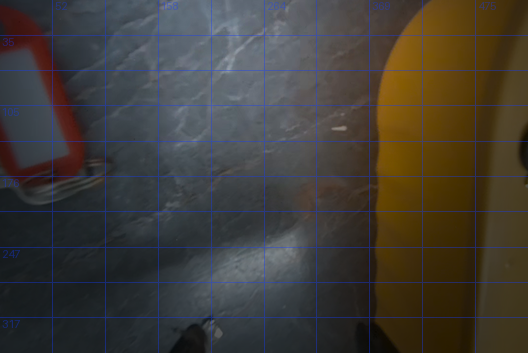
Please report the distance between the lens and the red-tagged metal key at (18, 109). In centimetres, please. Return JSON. {"value_cm": 9.4}
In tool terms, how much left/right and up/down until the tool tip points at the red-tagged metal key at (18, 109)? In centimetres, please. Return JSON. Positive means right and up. {"right_cm": -7.5, "up_cm": 5.6}
